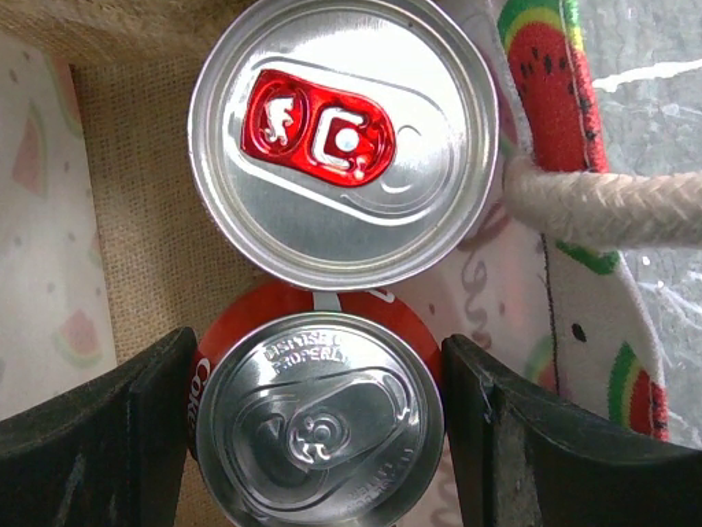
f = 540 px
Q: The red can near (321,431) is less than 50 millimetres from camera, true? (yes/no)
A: no
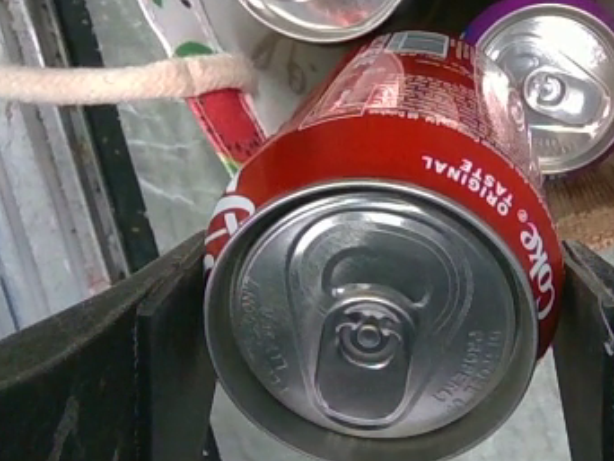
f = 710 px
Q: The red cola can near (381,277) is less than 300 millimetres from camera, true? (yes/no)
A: yes
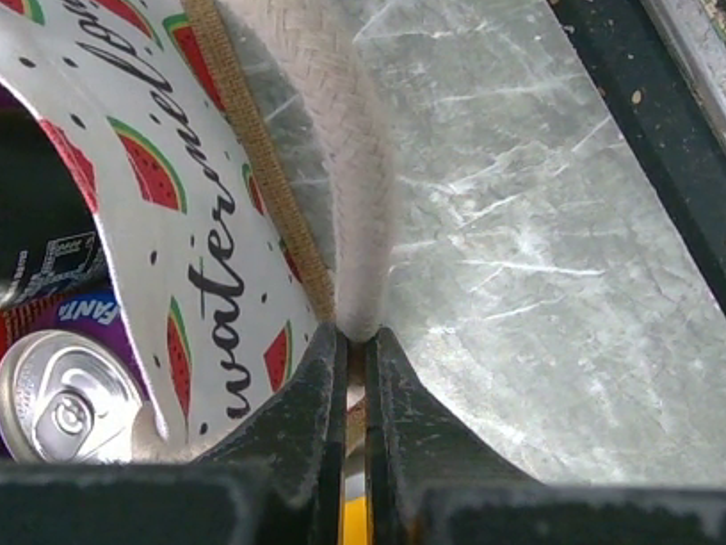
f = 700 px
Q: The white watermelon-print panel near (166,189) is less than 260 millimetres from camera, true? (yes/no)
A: yes
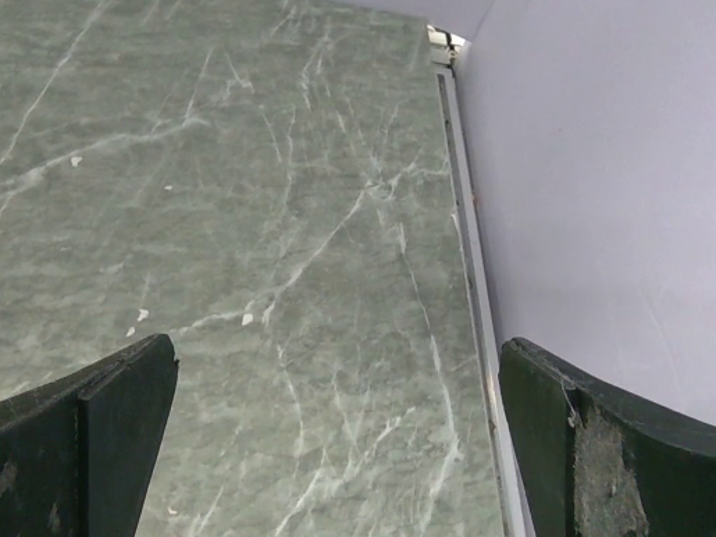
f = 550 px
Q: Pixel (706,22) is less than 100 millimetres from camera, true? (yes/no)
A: no
